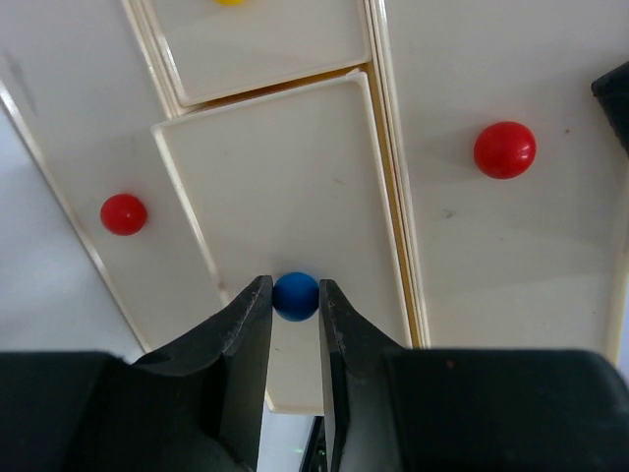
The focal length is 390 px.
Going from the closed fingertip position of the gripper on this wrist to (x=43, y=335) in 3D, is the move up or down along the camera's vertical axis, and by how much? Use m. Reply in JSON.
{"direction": "down", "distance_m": 0.025}

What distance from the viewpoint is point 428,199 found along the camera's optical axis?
5.76 inches

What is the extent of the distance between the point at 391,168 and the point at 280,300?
6.4cm

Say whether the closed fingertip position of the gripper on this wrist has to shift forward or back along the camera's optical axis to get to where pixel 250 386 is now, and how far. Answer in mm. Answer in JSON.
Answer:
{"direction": "back", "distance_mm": 49}

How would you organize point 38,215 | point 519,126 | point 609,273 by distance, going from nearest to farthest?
1. point 519,126
2. point 609,273
3. point 38,215

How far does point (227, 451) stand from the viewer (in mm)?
77

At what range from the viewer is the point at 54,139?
0.561ft

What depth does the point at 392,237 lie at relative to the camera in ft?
0.498

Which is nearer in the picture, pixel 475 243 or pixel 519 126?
pixel 519 126

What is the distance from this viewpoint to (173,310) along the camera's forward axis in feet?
0.665

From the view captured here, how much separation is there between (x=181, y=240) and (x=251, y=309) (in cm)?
8.4

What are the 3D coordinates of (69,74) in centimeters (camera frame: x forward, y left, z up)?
(15.8, 10.0, 7.0)

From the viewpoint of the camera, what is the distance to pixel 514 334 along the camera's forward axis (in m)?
0.168

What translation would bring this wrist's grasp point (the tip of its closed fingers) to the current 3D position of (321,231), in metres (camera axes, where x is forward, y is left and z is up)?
(0.002, -0.010, 0.021)

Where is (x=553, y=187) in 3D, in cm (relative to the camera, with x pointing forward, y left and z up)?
(13.5, -8.7, 2.0)

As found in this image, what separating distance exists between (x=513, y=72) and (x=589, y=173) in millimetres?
45

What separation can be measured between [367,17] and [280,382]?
16.3 centimetres

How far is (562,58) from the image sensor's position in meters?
0.118

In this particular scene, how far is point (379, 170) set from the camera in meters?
0.139

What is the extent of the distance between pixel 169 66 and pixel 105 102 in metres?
0.035

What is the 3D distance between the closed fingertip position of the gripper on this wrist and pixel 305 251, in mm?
15

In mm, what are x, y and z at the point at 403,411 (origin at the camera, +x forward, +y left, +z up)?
(33, -8, -15)

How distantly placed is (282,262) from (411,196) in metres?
0.058

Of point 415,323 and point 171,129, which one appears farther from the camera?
point 415,323

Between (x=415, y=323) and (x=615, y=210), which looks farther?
(x=415, y=323)

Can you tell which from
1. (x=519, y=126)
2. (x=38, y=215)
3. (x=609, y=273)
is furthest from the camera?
(x=38, y=215)

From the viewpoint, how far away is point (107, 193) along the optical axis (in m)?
0.174
